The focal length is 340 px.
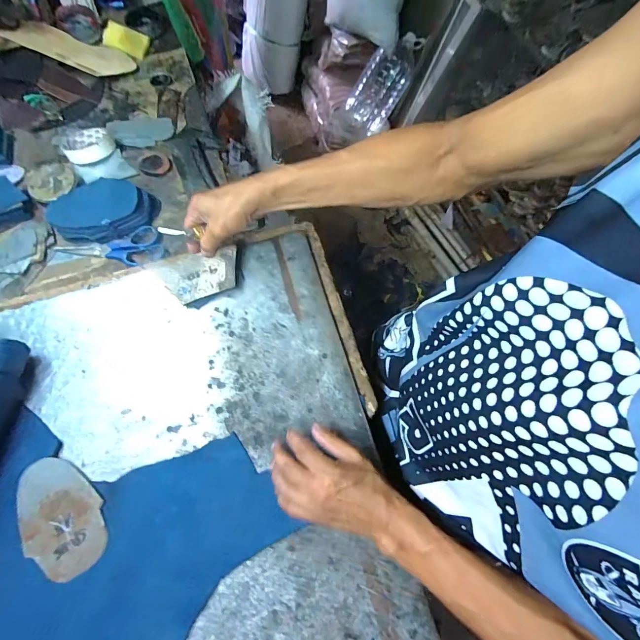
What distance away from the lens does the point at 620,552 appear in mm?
192

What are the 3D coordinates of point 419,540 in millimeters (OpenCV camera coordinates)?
(98, 216, 334)

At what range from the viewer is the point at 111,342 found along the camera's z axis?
19.33 inches

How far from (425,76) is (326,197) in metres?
1.49

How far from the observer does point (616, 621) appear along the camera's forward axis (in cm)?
20.9

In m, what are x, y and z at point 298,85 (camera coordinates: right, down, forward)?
(-0.117, -1.285, 1.869)

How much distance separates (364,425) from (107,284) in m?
0.43

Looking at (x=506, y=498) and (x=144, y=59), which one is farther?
(x=144, y=59)

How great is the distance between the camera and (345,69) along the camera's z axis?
1.76 meters

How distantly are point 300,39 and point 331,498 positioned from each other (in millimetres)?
2119

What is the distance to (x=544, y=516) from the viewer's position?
24.9 centimetres

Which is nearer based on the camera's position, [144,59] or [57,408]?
[57,408]

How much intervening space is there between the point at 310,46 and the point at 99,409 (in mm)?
2023

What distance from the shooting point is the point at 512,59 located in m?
1.28

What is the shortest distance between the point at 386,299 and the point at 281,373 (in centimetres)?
117.5

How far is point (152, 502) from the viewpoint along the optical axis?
0.42m

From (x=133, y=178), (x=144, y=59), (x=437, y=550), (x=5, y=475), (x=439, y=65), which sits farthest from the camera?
(x=439, y=65)

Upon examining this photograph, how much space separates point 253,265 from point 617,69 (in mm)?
431

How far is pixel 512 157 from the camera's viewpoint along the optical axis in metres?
0.29

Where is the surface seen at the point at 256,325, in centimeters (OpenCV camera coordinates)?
(-9.2, 0.8, 49.7)

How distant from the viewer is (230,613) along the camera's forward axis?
0.38 m

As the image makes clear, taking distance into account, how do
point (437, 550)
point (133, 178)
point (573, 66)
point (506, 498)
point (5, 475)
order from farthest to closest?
point (133, 178)
point (5, 475)
point (437, 550)
point (506, 498)
point (573, 66)
